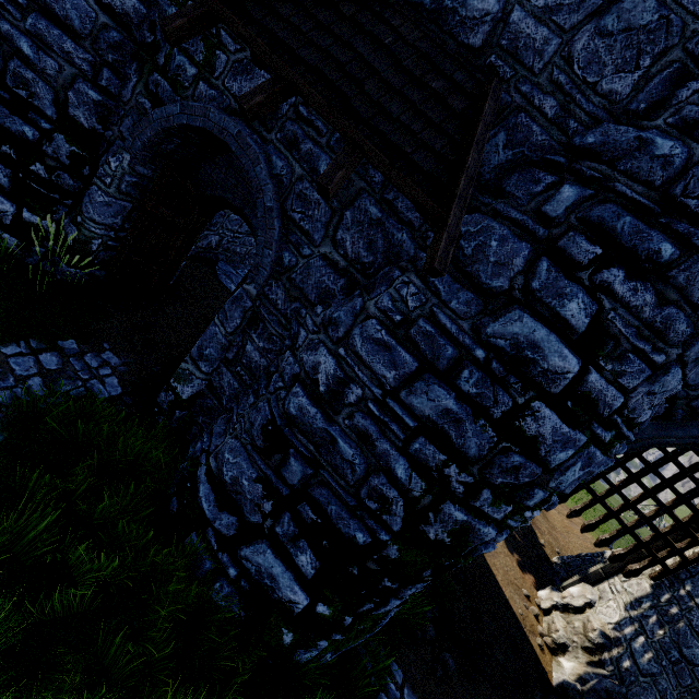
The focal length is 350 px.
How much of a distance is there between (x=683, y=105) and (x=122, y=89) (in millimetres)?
7198

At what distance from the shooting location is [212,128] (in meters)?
4.89

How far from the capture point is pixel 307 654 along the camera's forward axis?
459cm

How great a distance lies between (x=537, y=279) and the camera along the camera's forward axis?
3309mm

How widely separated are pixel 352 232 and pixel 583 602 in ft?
40.8

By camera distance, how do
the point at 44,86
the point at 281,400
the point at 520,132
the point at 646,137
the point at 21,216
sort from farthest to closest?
the point at 21,216
the point at 44,86
the point at 281,400
the point at 520,132
the point at 646,137

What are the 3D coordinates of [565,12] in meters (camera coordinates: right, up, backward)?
(2.10, 3.28, -3.40)

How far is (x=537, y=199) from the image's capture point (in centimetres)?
347

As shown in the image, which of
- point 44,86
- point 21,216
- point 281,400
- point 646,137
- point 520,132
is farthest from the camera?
point 21,216

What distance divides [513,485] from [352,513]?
182 cm

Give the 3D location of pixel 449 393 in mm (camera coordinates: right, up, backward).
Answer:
(1011, -447, -3535)

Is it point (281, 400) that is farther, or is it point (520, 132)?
point (281, 400)

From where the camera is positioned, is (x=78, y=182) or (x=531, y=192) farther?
(x=78, y=182)

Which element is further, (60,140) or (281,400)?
(60,140)

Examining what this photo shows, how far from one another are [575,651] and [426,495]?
980cm

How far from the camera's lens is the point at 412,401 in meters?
3.66

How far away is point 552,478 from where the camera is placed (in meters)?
3.62

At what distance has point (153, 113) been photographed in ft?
17.1

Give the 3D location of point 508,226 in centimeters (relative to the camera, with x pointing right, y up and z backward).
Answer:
(162, 125, -356)

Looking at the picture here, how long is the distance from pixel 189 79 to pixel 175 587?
22.6 feet

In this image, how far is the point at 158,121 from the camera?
205 inches

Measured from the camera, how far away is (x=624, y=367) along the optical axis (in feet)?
10.9

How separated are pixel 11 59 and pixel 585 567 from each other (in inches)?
786
